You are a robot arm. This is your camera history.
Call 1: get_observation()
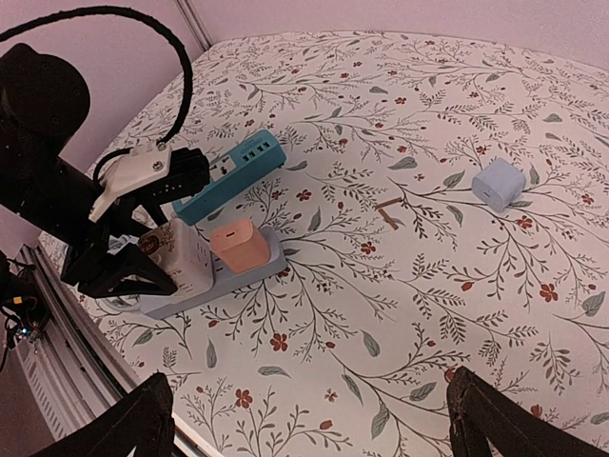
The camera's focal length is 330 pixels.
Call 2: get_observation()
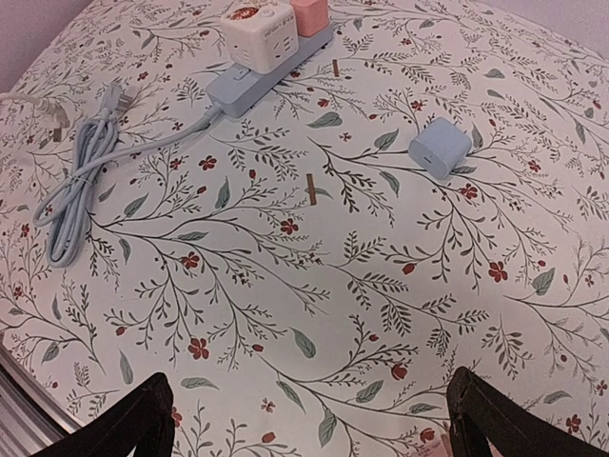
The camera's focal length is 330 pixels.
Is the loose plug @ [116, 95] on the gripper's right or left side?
left
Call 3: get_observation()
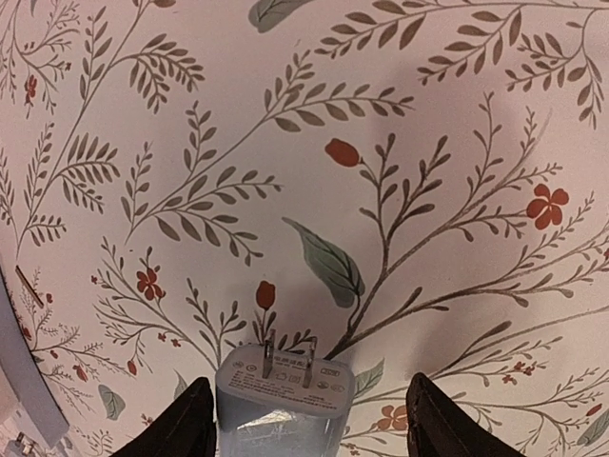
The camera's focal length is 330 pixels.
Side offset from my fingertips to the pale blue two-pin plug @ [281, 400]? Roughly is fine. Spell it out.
left: eight millimetres
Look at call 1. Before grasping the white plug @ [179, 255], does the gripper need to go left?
yes
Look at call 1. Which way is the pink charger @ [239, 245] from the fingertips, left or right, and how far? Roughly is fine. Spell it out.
left: fifty-seven millimetres
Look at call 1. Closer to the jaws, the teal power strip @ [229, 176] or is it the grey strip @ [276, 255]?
the grey strip
